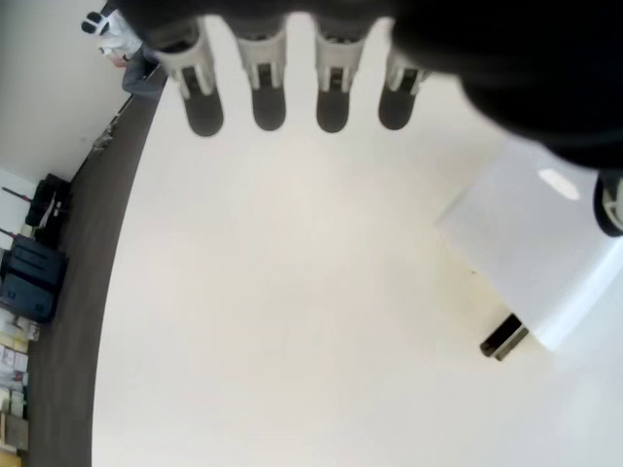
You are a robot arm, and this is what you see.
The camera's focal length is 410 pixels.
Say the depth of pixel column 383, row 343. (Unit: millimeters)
167 mm
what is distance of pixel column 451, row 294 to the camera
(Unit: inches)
6.0 in
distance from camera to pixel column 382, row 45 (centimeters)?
24.5 cm
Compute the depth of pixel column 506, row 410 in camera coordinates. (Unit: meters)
0.117 m
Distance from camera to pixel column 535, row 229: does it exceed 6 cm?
yes
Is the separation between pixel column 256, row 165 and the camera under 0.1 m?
no
